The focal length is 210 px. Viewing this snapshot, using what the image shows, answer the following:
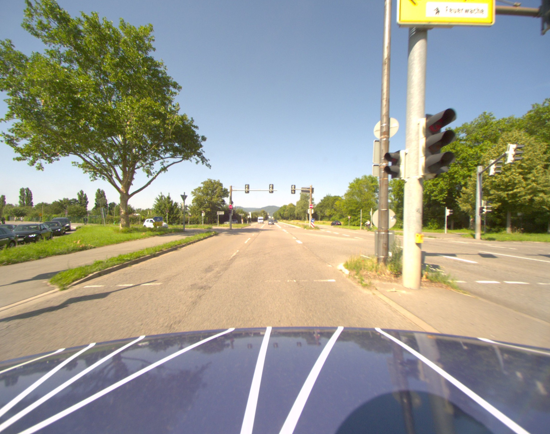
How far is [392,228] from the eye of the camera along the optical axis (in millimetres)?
5701

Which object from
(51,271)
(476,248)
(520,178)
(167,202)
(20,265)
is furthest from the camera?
(167,202)

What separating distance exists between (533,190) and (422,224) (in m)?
23.1

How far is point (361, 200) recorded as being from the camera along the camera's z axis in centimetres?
5609

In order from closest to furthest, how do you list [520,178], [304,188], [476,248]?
1. [476,248]
2. [520,178]
3. [304,188]

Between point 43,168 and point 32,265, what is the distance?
50.5 feet

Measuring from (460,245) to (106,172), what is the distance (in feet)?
94.7

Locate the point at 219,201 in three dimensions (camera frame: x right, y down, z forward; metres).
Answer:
(-14.58, -3.89, 54.27)

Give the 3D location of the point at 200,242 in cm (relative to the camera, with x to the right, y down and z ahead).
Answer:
(-521, 182, 1448)

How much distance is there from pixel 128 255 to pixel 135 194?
12135mm

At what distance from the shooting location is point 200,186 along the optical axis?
5302 centimetres

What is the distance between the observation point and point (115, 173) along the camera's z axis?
1779cm

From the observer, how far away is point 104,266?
6980 mm

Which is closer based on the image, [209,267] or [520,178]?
[209,267]

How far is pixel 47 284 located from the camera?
558cm

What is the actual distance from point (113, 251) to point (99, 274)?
19.5 feet

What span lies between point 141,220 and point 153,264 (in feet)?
178

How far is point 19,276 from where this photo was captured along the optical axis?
6389 mm

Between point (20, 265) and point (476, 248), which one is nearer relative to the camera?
point (20, 265)

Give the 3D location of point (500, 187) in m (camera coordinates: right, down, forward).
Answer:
(21.75, -2.85, 21.15)

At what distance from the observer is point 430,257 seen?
9.31m

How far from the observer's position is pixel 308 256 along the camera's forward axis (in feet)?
29.9

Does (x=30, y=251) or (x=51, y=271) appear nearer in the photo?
(x=51, y=271)
